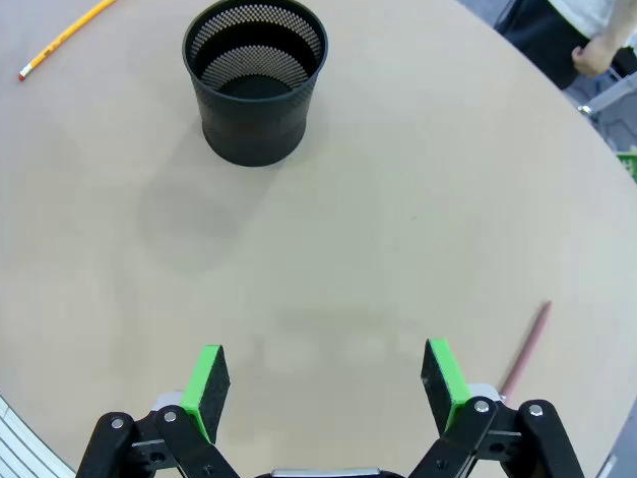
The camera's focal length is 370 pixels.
Depth to point x=432, y=140, please.
approx. 30.2 centimeters
pen holder visible? Reply YES or NO.
YES
How far away does point x=504, y=456 sit from the point where this was shot?
approx. 8.6 centimeters
